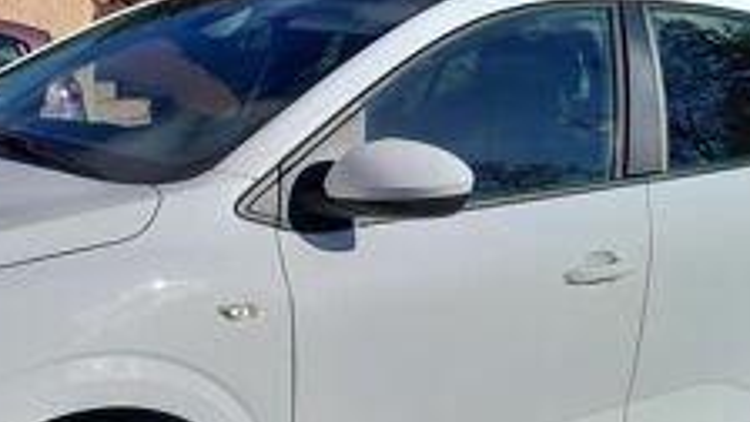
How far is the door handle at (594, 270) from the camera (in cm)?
260.5
